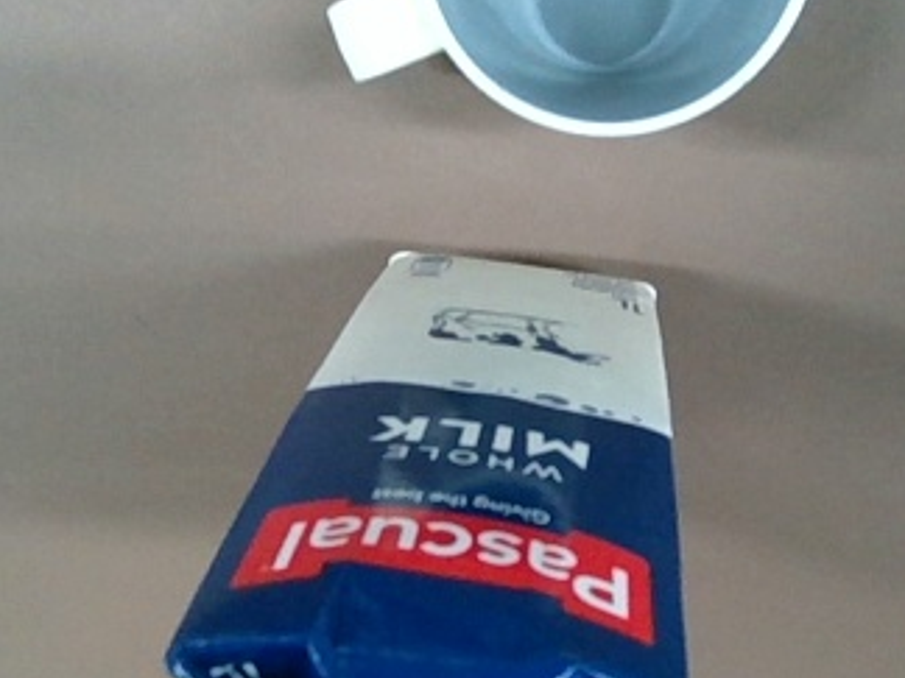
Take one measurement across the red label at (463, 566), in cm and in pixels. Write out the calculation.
Real span ~ 5.4 cm
Edges: (256, 538), (649, 591)
Span in the image = sqrt((649 - 256)**2 + (591 - 538)**2) = 397 px
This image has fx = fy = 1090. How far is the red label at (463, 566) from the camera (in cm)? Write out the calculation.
Distance from the camera = focal length * real span / span in the image = 1090 * 5.4 / 397 = 14.8 cm
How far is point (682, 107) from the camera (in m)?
0.23
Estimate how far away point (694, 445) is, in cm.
35.9
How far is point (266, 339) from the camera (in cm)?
35.7
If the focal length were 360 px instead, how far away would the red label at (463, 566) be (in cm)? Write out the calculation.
Distance from the camera = focal length * real span / span in the image = 360 * 5.4 / 397 = 4.9 cm
